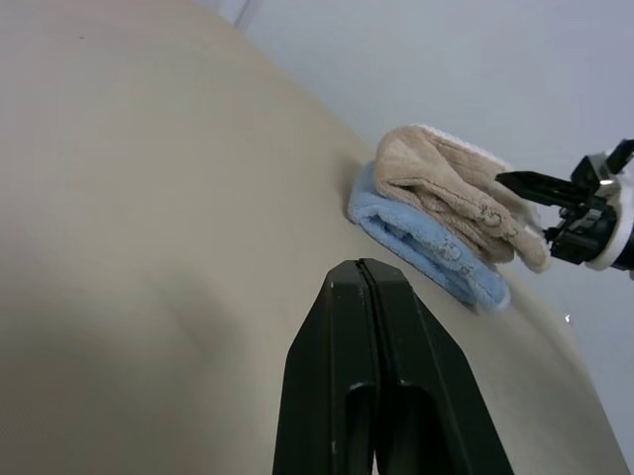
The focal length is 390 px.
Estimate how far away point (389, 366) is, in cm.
6.1
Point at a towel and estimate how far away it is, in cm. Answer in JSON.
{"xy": [432, 172], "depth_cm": 33.4}
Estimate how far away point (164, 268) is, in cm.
16.6
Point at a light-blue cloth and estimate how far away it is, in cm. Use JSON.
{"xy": [397, 225], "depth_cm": 32.5}
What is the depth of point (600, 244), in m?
0.32
